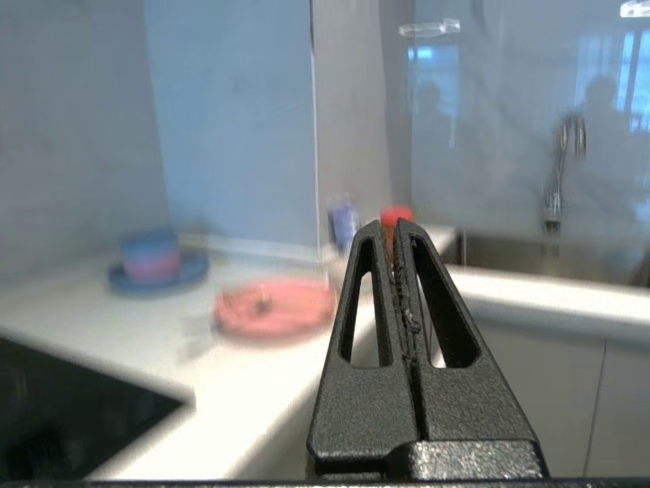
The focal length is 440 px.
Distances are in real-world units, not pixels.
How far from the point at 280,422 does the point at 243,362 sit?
125mm

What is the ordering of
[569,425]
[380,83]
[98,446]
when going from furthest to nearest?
[380,83] → [569,425] → [98,446]

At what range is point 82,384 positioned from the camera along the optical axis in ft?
1.77

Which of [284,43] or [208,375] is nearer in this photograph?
[208,375]

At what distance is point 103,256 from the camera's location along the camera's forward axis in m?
0.96

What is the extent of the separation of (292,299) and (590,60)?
103.2 cm

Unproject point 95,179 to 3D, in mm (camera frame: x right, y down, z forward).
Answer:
(-462, -128, 915)

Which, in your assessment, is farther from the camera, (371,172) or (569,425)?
(371,172)

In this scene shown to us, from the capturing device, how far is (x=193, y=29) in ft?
2.94

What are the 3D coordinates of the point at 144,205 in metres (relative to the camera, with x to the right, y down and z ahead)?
(-0.411, -0.088, 1.028)

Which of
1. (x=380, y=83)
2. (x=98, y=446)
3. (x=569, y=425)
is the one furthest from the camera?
(x=380, y=83)

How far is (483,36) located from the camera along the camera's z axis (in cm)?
124.3

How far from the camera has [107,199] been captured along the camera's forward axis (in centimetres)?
94.6

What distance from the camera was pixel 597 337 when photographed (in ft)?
2.38

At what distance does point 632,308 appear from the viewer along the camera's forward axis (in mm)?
686

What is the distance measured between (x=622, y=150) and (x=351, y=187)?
77.0cm

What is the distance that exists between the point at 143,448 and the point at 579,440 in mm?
767

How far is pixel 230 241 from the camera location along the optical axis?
103.8cm

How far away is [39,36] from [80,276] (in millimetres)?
437

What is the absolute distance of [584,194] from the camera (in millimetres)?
1227

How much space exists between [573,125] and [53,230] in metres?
1.29

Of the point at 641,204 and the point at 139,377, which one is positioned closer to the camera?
the point at 139,377

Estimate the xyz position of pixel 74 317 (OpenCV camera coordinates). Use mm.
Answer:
(-408, 120, 736)
